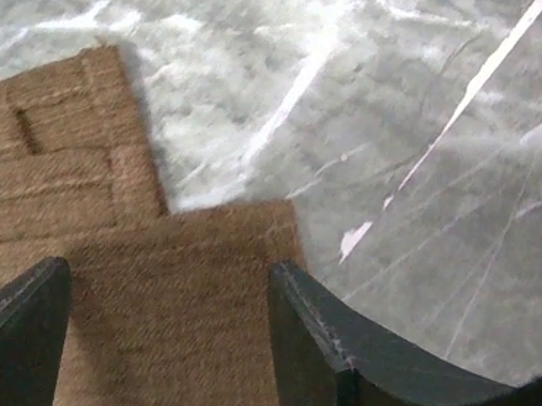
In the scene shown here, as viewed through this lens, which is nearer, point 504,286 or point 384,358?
point 384,358

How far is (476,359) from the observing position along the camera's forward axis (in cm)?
16.3

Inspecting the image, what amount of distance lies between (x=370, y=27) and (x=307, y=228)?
5.2 cm

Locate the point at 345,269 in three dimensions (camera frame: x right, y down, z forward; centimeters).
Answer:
(1.8, 1.6, 16.1)

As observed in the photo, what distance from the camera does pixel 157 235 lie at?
0.520ft

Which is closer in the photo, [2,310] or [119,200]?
[2,310]

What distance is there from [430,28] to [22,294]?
0.11 m

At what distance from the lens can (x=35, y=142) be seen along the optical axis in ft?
0.52

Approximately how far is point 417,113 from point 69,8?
0.300 ft

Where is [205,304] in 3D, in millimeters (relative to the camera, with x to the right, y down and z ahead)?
(-17, 26, 160)

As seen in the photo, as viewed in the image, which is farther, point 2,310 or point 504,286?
point 504,286

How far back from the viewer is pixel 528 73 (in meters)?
0.16

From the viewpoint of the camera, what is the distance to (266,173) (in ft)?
0.52

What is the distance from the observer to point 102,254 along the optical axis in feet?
0.52

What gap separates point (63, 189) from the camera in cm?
15.7

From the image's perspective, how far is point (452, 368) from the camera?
0.09 meters

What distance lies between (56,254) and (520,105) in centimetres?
12.1

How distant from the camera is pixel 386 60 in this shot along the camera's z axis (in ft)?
0.53

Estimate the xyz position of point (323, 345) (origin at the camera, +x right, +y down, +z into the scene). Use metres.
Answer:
(0.007, 0.020, 0.092)

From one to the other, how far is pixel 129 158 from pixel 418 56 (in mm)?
76
